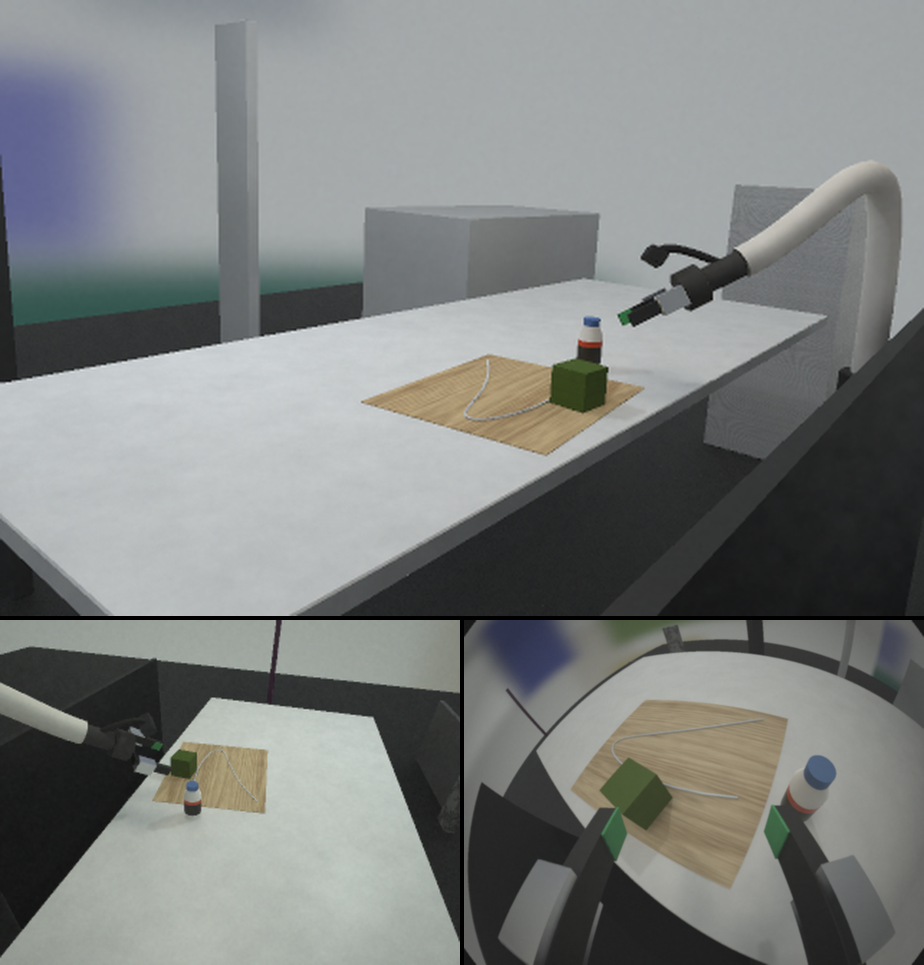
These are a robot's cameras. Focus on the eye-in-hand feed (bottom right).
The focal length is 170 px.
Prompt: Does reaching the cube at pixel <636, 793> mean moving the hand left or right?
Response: left

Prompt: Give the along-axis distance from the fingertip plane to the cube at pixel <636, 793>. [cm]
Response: 8.7

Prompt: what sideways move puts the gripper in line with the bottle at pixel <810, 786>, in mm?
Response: right 104

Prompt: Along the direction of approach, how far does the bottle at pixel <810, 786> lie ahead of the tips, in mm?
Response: 36

